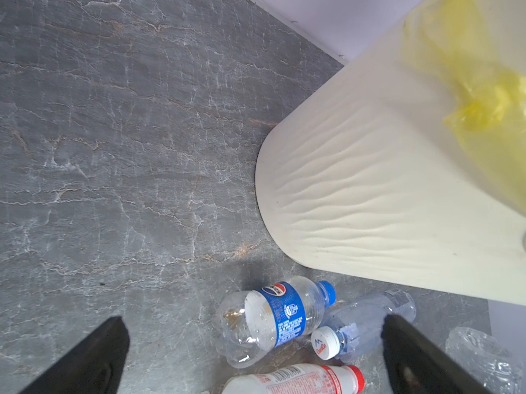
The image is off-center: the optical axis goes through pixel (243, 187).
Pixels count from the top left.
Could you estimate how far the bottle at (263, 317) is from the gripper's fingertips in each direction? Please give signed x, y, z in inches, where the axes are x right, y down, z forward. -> (0.6, 2.7, 6.2)
